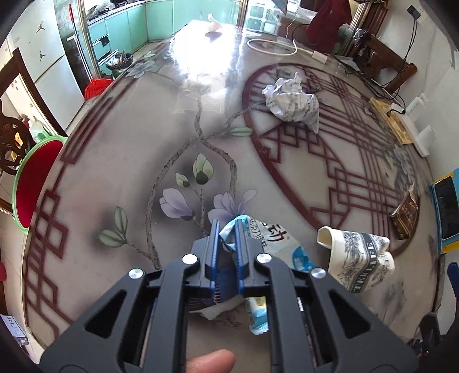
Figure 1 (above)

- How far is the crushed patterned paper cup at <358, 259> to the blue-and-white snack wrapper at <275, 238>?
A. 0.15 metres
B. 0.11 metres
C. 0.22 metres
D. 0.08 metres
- D.
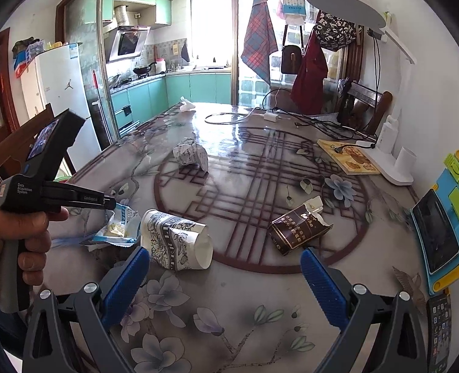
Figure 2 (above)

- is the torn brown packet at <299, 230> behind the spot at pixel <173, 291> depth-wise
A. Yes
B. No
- A.
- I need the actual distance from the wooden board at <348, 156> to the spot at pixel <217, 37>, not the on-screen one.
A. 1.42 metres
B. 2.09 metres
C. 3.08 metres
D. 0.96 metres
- C.
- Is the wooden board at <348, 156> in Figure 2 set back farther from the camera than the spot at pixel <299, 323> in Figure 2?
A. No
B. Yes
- B.
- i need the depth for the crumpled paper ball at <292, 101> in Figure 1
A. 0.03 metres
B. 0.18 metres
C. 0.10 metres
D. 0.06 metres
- B.
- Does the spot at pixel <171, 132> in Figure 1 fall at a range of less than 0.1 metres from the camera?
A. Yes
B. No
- B.
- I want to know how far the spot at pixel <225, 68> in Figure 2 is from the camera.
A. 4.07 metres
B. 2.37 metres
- B.
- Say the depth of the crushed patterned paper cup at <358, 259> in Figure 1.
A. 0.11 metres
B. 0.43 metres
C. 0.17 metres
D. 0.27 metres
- A.
